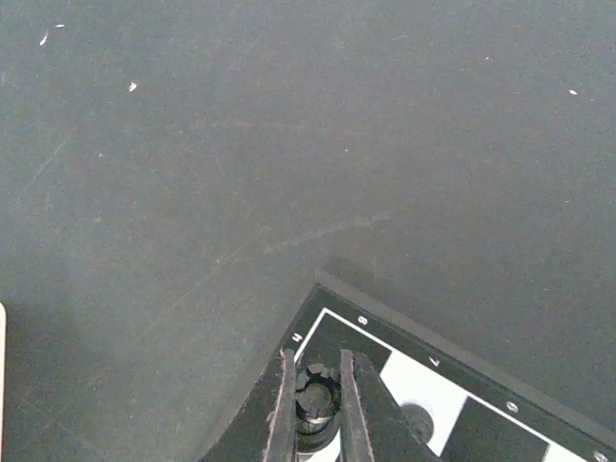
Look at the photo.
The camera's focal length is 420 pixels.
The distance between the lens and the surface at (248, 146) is 23.0 cm.
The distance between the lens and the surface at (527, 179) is 20.3 cm.
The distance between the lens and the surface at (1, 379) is 19.6 cm.
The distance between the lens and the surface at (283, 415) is 6.6 cm.
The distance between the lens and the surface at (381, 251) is 19.9 cm.
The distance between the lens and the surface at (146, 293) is 20.5 cm.
